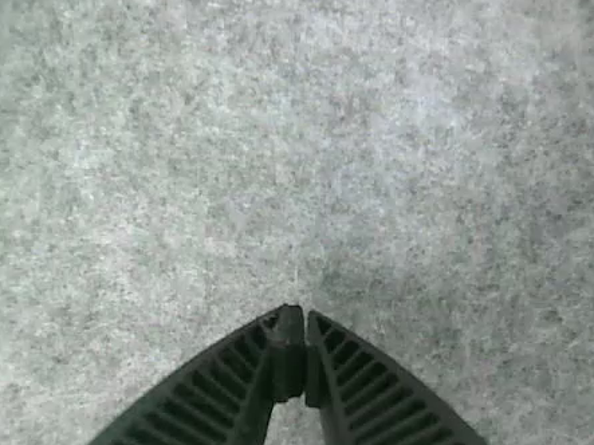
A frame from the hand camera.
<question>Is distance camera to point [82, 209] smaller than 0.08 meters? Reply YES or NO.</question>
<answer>NO</answer>
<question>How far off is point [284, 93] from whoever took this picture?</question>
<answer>0.145 meters</answer>
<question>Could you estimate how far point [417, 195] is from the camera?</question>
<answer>0.139 meters</answer>
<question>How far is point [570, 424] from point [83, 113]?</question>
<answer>0.133 meters</answer>
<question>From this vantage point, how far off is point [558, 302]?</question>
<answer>0.133 meters</answer>
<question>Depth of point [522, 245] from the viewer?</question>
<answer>0.136 meters</answer>
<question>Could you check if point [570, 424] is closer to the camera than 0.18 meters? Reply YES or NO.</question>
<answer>YES</answer>
